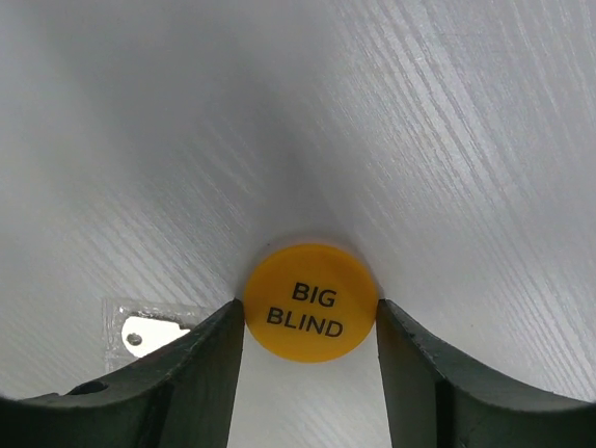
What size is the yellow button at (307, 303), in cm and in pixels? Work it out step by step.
Physical size ~ 4.6 cm
Endpoints: (244, 303), (376, 303)
Size in the image = 376 - 244 = 132 px
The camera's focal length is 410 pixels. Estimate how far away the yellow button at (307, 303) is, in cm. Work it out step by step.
Depth = focal length * physical size / size in the image = 410 * 4.6 / 132 = 14.3 cm
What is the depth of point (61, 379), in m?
0.161
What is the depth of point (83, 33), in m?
0.111
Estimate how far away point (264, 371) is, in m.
0.162
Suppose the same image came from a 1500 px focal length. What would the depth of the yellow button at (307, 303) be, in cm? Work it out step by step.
Depth = focal length * physical size / size in the image = 1500 * 4.6 / 132 = 52.3 cm
